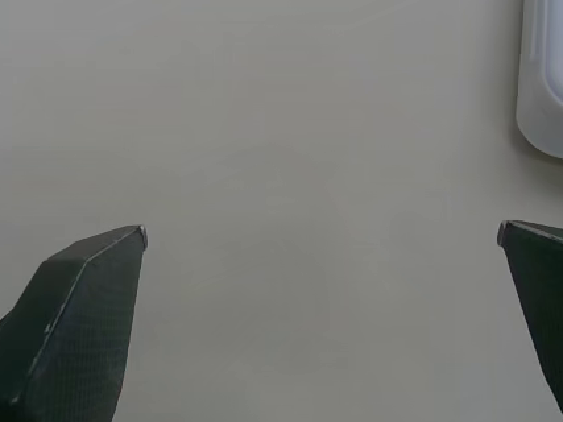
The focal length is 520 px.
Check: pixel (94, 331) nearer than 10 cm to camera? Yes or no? Yes
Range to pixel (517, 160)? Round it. 20 cm
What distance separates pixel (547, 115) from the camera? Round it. 18 cm
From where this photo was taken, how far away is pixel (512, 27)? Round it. 22 cm
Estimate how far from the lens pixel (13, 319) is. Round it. 6 cm
